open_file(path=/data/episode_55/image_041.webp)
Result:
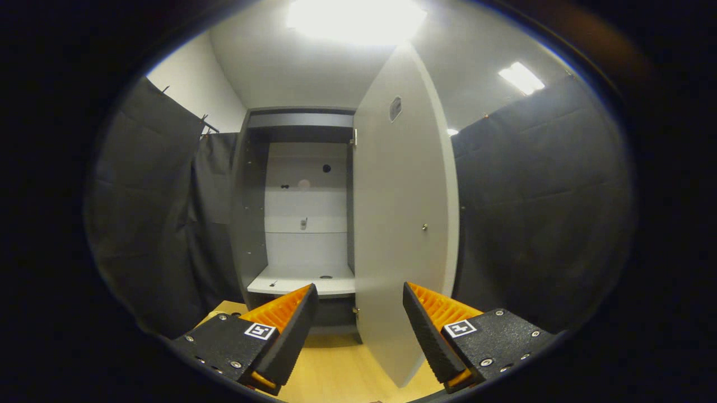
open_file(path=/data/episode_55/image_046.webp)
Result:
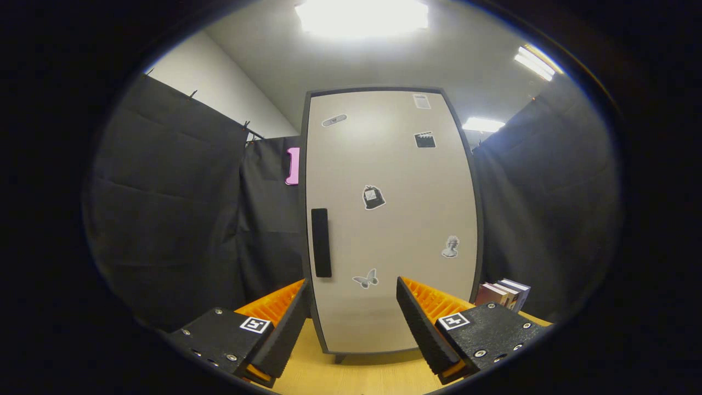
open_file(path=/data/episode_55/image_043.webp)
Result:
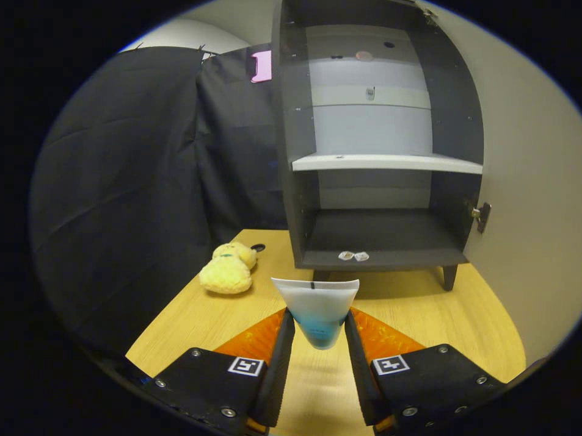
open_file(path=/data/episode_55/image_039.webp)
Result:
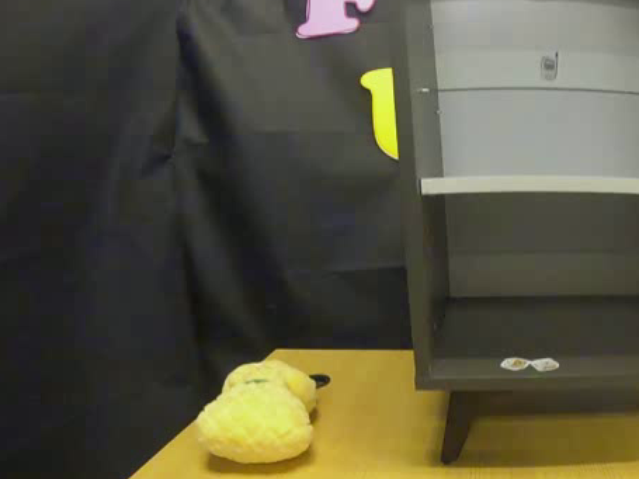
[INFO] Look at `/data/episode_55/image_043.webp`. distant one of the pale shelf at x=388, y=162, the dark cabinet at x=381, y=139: the dark cabinet
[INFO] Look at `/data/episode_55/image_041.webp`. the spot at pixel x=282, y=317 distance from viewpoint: 0.089 m
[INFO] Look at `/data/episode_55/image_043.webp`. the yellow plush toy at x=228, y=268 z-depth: 0.417 m
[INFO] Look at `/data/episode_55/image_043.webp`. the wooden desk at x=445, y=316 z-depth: 0.259 m
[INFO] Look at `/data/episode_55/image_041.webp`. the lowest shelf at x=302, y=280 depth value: 0.519 m
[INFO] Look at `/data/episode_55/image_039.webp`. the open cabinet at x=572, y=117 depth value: 0.559 m
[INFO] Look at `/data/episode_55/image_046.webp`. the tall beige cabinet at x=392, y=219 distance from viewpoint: 0.306 m
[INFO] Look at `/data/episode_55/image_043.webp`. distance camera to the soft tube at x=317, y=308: 0.111 m
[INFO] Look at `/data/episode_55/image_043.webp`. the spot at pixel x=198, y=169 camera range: 0.859 m
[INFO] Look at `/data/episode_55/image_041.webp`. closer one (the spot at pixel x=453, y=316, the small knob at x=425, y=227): the spot at pixel x=453, y=316
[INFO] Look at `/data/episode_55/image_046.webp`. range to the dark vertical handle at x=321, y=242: 0.300 m
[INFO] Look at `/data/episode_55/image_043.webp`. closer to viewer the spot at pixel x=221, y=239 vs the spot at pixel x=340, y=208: the spot at pixel x=340, y=208
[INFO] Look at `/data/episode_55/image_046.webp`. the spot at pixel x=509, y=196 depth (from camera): 0.764 m
